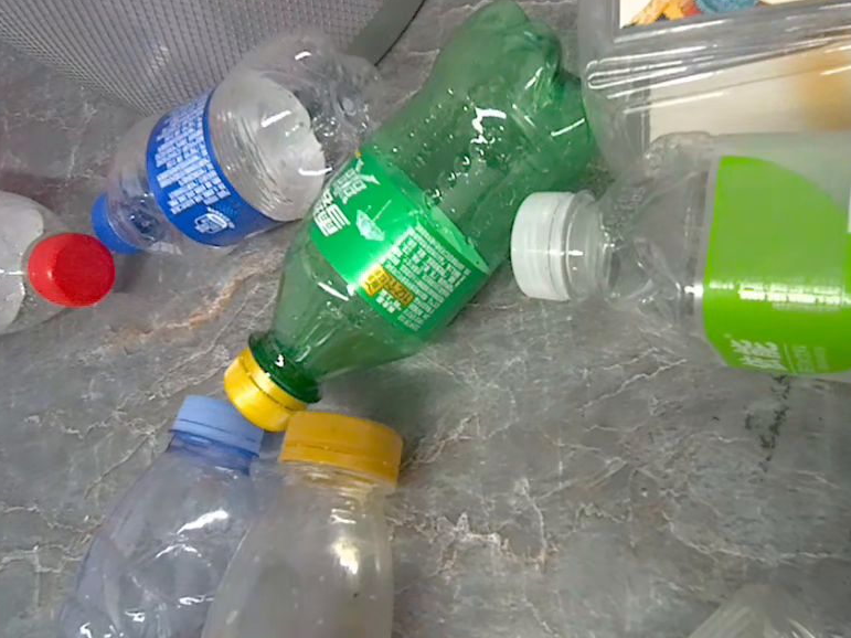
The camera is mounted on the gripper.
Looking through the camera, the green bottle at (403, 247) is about 0.238 metres away.
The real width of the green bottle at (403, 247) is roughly 0.058 metres.
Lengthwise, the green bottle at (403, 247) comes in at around 0.158 metres.
